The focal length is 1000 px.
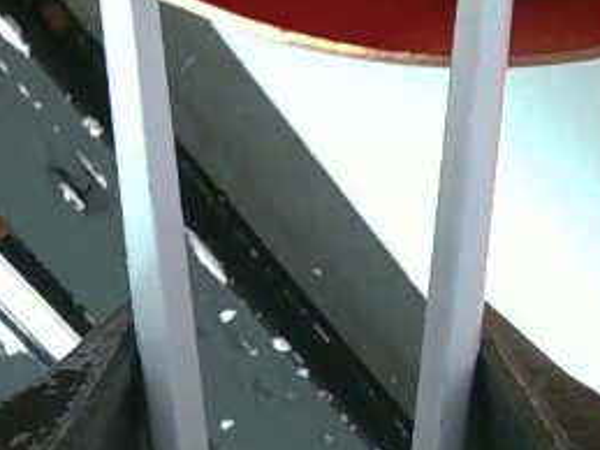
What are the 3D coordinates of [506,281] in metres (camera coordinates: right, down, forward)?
(0.056, 0.015, 0.271)

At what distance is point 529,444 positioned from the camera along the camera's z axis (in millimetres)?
91

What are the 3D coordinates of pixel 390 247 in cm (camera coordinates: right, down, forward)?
(2.4, 0.6, 26.8)

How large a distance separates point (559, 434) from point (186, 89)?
182 mm

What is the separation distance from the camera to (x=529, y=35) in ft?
0.71

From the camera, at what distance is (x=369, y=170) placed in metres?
0.26

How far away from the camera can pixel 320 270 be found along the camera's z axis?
0.910 feet

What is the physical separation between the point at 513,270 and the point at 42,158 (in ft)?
0.42

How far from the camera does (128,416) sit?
0.349ft

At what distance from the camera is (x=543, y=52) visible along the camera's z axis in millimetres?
213

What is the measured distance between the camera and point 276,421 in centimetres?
29.7

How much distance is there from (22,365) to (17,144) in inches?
2.70

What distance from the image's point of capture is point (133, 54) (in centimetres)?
11.3

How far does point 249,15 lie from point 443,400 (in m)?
0.12

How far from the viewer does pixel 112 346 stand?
117 millimetres

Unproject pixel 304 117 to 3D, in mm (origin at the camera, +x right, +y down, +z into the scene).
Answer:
(1, -27, 253)
